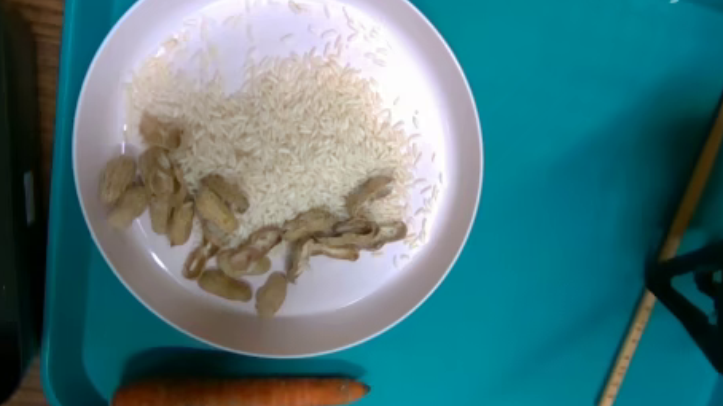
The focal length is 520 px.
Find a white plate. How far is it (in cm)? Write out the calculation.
Pixel: (236, 7)
Edge pixels: (74, 160), (481, 160)
Apparent span = 481 − 74 = 407 px
True span ≈ 18.7 cm
Distance = focal length × true span / apparent span = 520 × 18.7 / 407 = 23.9 cm
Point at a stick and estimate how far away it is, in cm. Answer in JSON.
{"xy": [707, 156], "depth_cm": 29.6}
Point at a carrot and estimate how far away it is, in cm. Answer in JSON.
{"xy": [233, 400], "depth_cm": 26.5}
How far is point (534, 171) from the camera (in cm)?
28.2
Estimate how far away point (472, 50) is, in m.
0.26
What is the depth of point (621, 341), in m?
0.32
